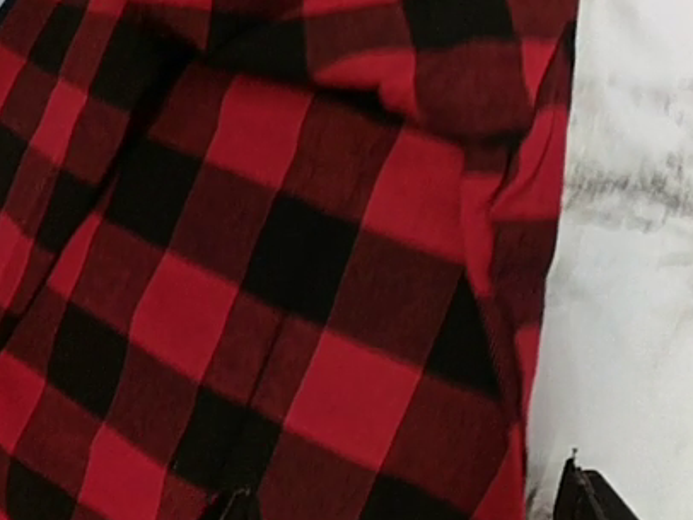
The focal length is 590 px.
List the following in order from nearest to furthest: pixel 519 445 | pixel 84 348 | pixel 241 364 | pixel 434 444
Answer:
pixel 519 445, pixel 434 444, pixel 241 364, pixel 84 348

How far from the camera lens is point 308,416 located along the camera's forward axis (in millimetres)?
209

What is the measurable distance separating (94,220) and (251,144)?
3.27 inches

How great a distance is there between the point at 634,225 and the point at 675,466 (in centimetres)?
8.7

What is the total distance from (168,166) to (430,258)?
11.9cm

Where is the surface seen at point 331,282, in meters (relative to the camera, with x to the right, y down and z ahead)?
(-0.005, 0.008, 0.213)

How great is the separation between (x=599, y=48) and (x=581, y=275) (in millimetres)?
89

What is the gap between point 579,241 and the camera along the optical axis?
195mm

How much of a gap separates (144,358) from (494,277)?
14.3 centimetres

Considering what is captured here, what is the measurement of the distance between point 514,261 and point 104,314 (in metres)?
0.169

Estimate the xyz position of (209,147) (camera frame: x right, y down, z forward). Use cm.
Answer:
(-5.7, -4.6, 23.7)

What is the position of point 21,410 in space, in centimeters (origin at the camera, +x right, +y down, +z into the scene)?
(-15.4, 7.2, 24.4)

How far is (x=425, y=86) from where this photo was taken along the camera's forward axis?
205mm

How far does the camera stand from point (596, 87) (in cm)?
20.0

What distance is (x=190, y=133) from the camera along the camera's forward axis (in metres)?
0.241

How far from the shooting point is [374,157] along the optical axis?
21.5cm

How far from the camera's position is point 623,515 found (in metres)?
0.077

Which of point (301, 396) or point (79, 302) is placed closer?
point (301, 396)

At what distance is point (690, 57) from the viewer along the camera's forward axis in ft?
0.625

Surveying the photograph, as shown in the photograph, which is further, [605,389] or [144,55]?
[144,55]

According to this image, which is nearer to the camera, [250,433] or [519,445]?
[519,445]

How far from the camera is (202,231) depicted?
232 millimetres

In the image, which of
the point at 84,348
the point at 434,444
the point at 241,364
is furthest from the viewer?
the point at 84,348
